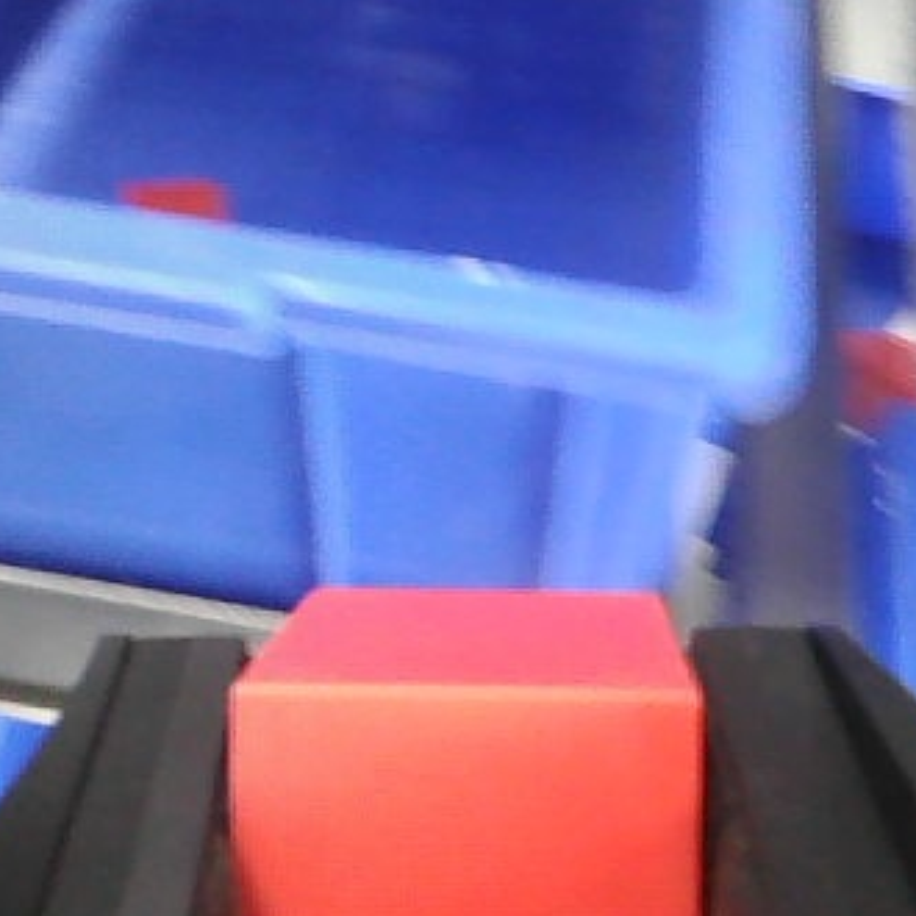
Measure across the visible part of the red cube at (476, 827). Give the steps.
Real span ≈ 3.2 cm
Opposite edges: (234, 827), (698, 827)
Span in pixels = 698 - 234 = 464 px
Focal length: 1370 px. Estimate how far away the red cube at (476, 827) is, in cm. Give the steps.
Distance = focal length * real span / span in pixels = 1370 * 3.2 / 464 = 9.4 cm
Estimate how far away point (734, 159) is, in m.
0.347
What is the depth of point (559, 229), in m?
0.578
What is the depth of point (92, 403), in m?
0.367
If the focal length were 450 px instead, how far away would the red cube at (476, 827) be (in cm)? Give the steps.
Distance = focal length * real span / span in pixels = 450 * 3.2 / 464 = 3.1 cm
